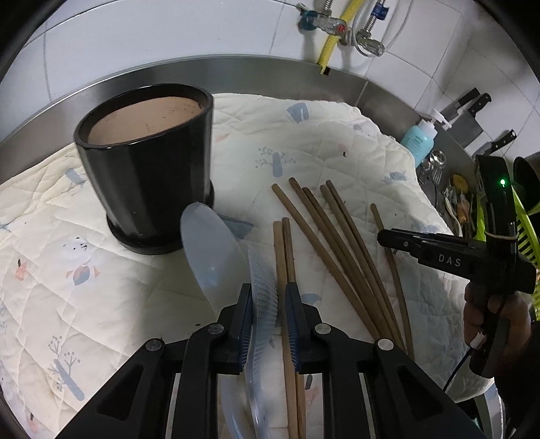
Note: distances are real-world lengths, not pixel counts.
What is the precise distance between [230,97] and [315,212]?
0.207 metres

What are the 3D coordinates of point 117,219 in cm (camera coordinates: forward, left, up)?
(12.6, 11.6, 1.1)

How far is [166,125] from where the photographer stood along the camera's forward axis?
0.144 m

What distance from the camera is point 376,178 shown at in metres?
0.300

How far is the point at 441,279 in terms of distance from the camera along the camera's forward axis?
22.2 centimetres

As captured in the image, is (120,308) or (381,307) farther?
(381,307)

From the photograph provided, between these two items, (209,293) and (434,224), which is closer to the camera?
(209,293)

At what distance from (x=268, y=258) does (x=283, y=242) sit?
2.2 cm

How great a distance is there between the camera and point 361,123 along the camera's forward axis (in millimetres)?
384

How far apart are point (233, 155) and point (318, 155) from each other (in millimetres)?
125

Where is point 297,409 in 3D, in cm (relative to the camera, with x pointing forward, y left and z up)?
(11.8, -2.0, -13.5)

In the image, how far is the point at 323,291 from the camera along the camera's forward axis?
0.179 m

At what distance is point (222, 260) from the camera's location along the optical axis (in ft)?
0.414

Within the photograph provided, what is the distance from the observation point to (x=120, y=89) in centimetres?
14.6

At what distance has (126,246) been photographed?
150mm

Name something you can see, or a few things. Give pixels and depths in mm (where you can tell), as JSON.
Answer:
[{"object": "black pot", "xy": [148, 162], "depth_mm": 94}, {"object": "quilted mat", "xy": [84, 270]}, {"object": "green rack", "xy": [526, 230]}]

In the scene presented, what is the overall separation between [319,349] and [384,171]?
34.8 cm

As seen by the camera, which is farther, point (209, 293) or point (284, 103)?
point (284, 103)
